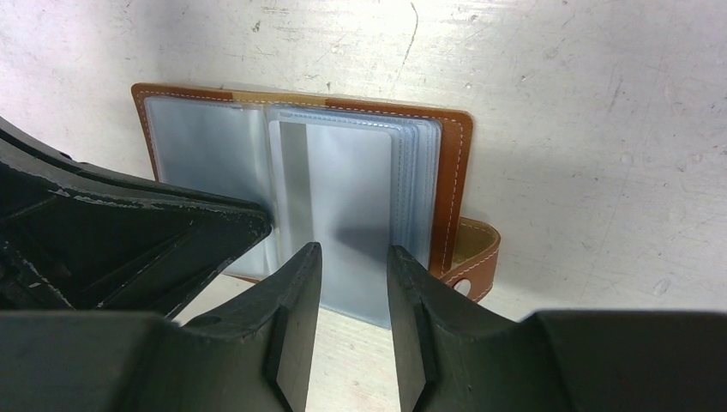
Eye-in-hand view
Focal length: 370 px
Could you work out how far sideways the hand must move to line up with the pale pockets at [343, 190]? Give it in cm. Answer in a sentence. I need to move sideways to line up with the pale pockets at [343, 190], and the move is 0.4 cm left.
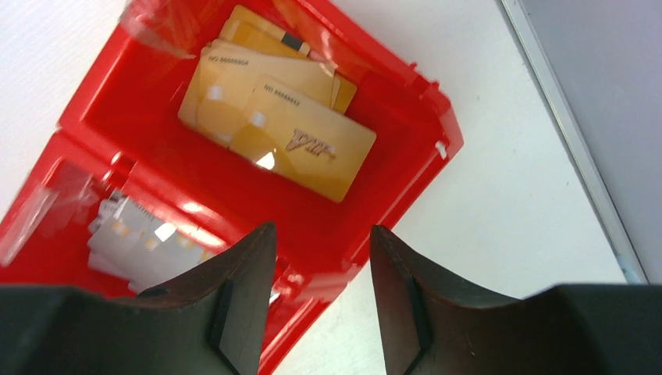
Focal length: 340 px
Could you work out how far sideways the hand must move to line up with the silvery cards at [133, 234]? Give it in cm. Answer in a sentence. I need to move sideways to line up with the silvery cards at [133, 234], and the move is 13.4 cm left.
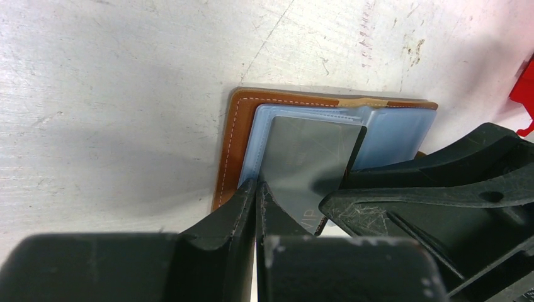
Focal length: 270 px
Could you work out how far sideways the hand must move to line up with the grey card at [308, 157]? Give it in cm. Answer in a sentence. I need to move sideways to line up with the grey card at [308, 157], and the move is 2.9 cm right.
